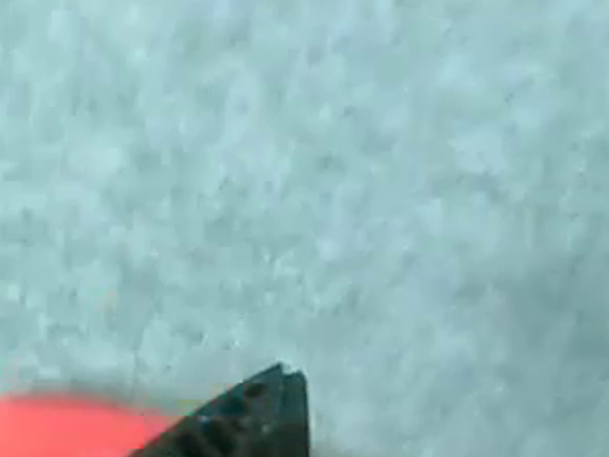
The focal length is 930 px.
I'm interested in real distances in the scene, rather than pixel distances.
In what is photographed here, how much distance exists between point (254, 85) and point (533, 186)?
56 mm

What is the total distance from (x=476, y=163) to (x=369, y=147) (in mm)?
21

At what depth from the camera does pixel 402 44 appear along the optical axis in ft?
0.58

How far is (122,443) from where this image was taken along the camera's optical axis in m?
0.18

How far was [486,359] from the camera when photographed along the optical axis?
0.18 m

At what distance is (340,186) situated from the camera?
0.18 m

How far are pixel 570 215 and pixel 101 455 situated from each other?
100mm

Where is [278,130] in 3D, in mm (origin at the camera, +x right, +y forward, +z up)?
(-5, 177, 18)

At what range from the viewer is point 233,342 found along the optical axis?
0.18 metres

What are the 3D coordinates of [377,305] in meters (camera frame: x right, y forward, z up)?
(0.014, 0.177, -0.015)

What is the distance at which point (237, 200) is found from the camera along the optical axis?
0.582 feet

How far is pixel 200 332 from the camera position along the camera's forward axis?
178 millimetres

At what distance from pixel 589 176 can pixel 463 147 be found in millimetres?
25

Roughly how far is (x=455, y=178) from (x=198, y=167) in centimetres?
4.9

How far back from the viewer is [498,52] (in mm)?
176

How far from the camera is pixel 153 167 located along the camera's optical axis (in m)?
0.18

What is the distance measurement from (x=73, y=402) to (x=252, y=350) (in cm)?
3.5

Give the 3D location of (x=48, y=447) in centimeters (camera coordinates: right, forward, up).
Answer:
(-4.8, 17.7, -4.1)
